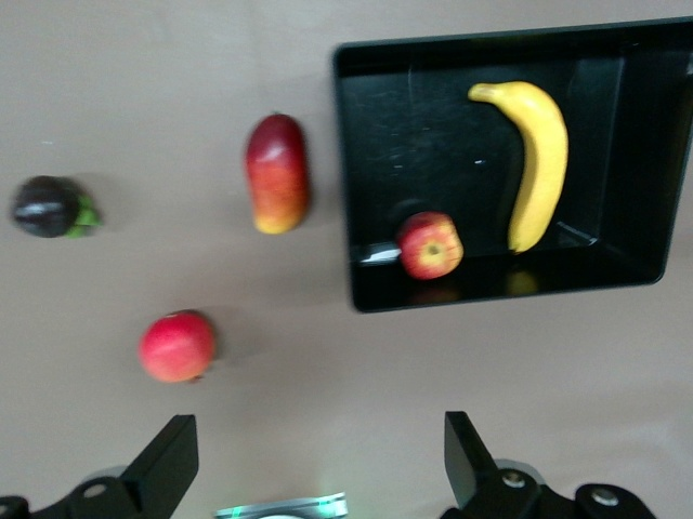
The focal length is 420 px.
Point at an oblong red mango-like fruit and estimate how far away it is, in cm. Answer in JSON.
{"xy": [275, 154], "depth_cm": 39.6}
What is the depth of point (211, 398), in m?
0.56
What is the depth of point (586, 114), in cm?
45.6
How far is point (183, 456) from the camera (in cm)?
13.8
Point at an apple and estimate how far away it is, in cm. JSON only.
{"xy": [429, 242], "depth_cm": 43.1}
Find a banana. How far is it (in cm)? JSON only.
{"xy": [523, 102], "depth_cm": 41.7}
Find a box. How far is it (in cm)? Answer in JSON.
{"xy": [425, 148], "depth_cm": 45.8}
